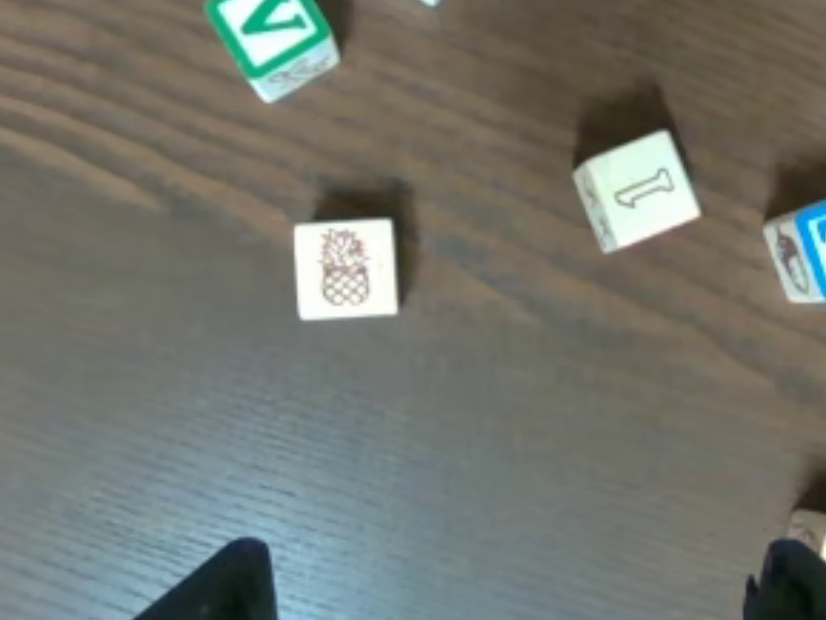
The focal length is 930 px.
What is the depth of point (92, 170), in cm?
31.4
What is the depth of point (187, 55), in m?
0.318
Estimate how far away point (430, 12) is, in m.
0.326
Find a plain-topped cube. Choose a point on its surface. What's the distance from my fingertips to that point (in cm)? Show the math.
Where the fingertips would meet: pixel (497, 595), depth ≈ 9.5 cm
Plain-topped cube: pixel (630, 181), depth ≈ 29.7 cm
Ahead = object depth − fingertip depth = 29.7 − 9.5 = 20.2 cm
Right of the fingertips ≈ 4.0 cm
Down from the fingertips ≈ -6.1 cm
Total distance = √(ahead² + right² + down²) = √(20.2² + 4.0² + (-6.1)²) = 21.5 cm
